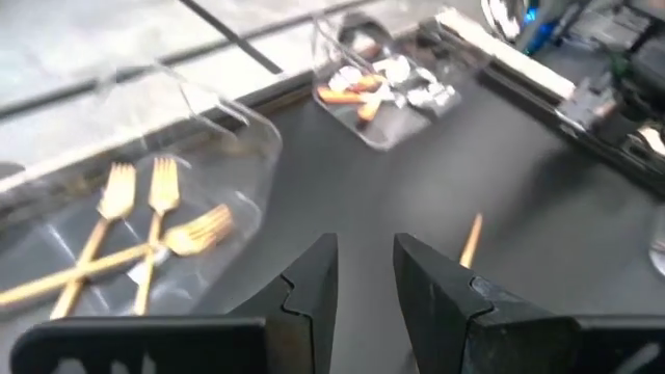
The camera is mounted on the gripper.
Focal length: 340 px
Query: Determine whether the slim gold stick near column 474, row 235 is within 0.6 metres of the end-effector fingertips. Answer yes or no.
Result: yes
Query: Say whether the arm needs to shift left or right to align with the gold utensil near column 116, row 203.
Result: Left for the gold utensil near column 116, row 203.
Query: How far ahead of the fingertips is the gold utensil near column 116, row 203, measured along the gripper's pointing direction?
Result: Approx. 0.197 metres.
